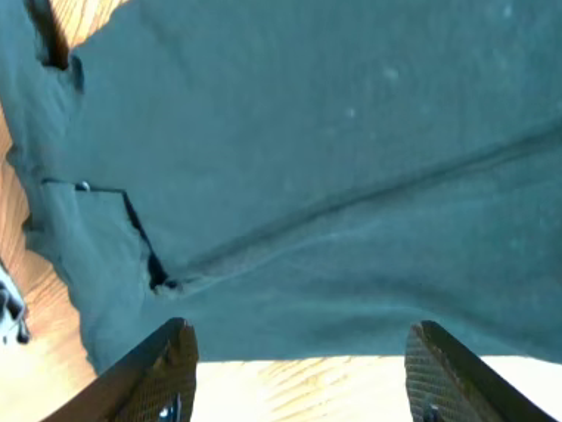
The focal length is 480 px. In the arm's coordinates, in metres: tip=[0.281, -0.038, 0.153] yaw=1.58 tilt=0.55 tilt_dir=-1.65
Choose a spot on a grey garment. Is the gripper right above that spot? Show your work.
Grey garment: pixel (387, 129)
Going straight down, the gripper lands at: (485, 133)
Offset right in the image ≈ -0.049 m
Offset up in the image ≈ -0.006 m
Image right, in the arm's axes = (cos(yaw), sin(yaw)) = (cos(1.58), sin(1.58)) = (-0.009, 1.000)
Image up, in the arm's axes = (-sin(yaw), cos(yaw)) = (-1.000, -0.009)
Move = offset right · image right + offset up · image up = -0.049 · (-0.009, 1.000) + (-0.006) · (-1.000, -0.009) = (0.006, -0.049) m
Target = tip + move = (0.281, -0.038) + (0.006, -0.049) = (0.287, -0.087) m
Length of the move = √(0.006² + (-0.049)²) = 0.049 m
Lined up (within 0.02 m)? 0.049 ≥ 0.02, so no
